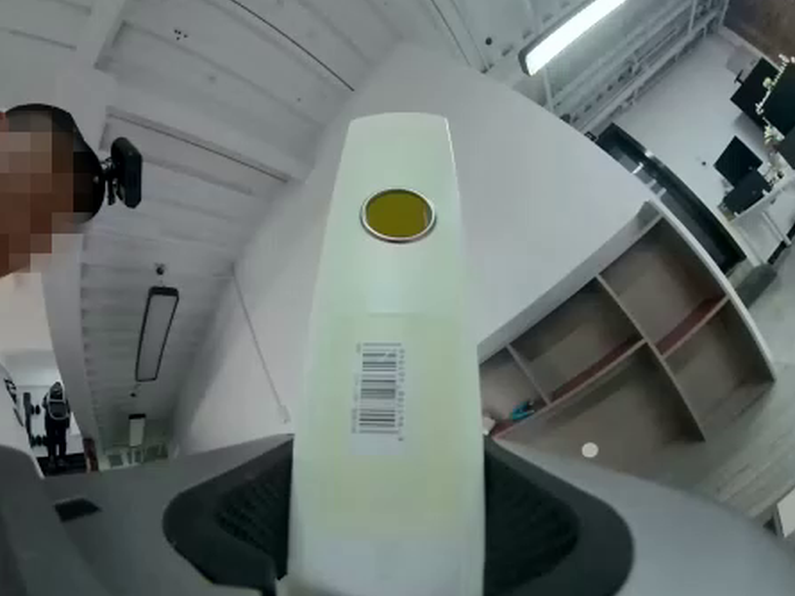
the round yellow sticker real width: 28 millimetres
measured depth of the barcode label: 81 millimetres
